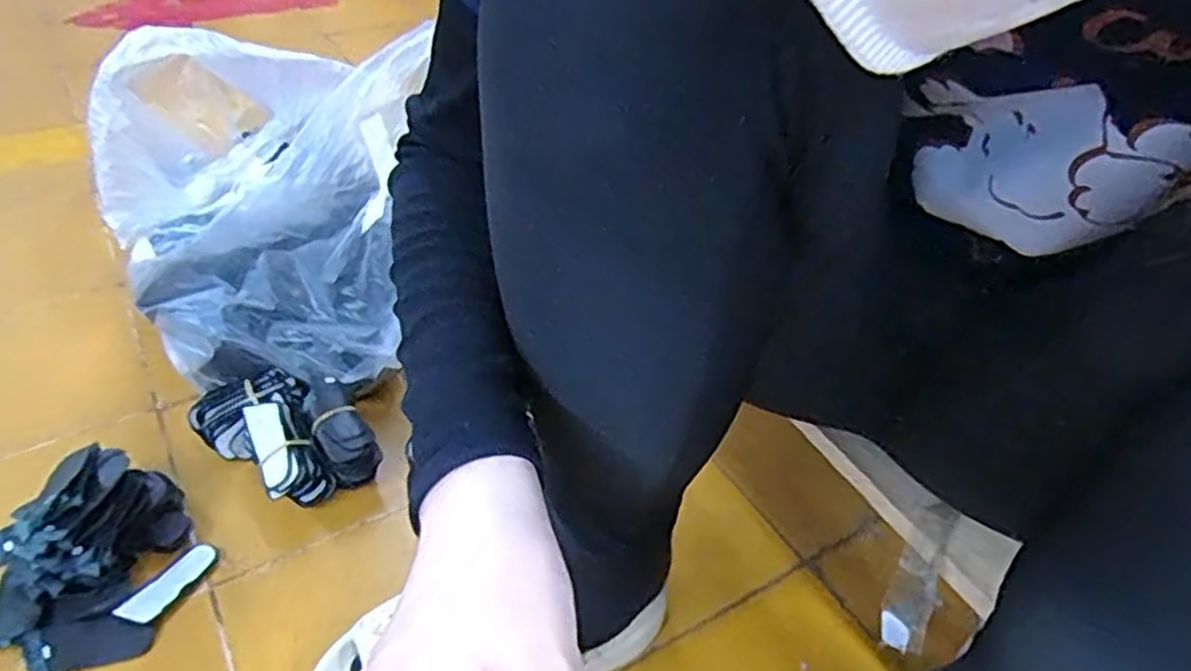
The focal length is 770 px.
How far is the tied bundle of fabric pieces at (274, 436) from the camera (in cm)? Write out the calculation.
Opposite edges: (195, 432), (375, 434)
True size: about 15.0 cm
Size in the image = sqrt((375 - 195)^2 + (434 - 432)^2) = 180 px
Distance from the camera = focal length * true size / size in the image = 770 * 15.0 / 180 = 64.2 cm
